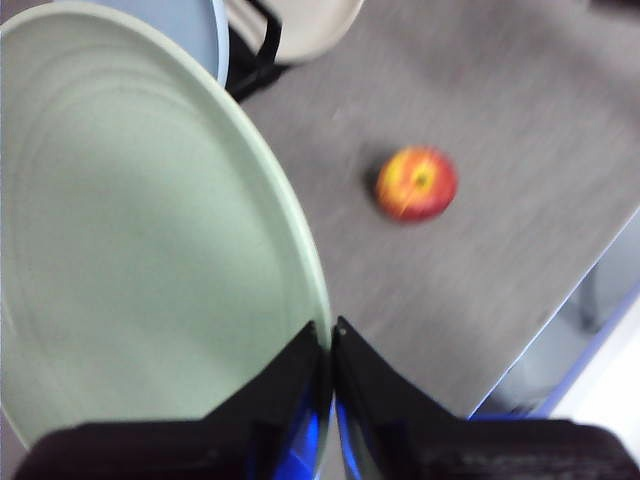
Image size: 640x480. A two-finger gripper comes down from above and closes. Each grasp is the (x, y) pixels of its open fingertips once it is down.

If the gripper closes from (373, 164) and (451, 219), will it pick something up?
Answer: Yes

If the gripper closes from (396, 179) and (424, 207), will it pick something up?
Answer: No

